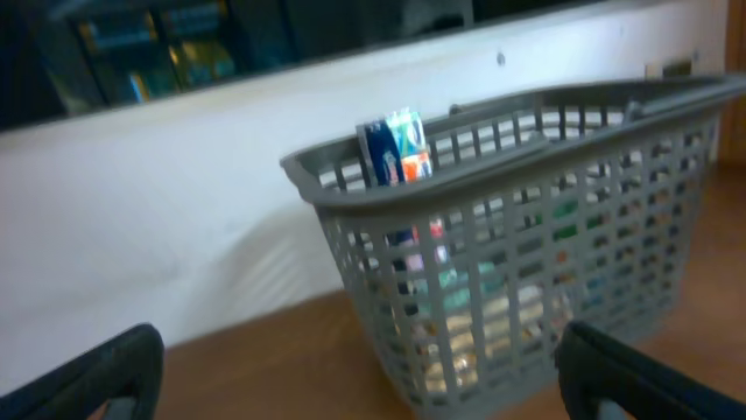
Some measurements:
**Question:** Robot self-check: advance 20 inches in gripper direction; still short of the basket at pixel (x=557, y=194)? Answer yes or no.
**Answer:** no

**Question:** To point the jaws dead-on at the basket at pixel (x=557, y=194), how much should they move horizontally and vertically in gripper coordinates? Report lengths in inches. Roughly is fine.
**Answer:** right 6 inches / down 2 inches

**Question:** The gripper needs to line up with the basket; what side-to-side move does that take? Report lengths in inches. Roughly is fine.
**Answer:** right 6 inches

